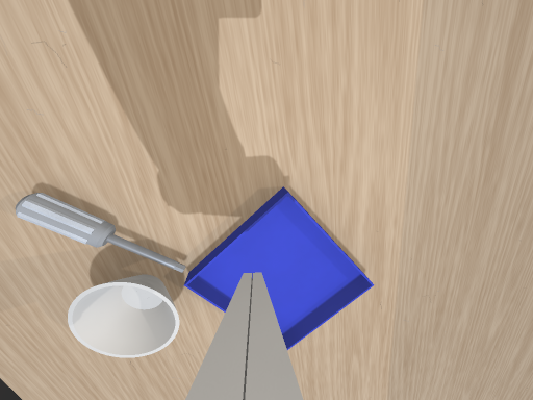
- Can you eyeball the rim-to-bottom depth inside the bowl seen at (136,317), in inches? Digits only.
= 1.3
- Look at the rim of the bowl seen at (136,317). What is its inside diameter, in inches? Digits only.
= 3.3
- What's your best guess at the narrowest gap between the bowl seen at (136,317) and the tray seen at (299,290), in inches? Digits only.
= 0.6
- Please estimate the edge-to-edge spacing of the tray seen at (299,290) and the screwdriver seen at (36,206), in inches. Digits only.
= 0.4
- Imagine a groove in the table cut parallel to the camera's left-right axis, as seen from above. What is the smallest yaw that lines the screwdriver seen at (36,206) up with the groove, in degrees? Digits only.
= 34
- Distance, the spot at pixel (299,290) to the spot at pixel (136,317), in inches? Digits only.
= 7.2
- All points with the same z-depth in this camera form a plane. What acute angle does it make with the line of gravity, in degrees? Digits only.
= 69
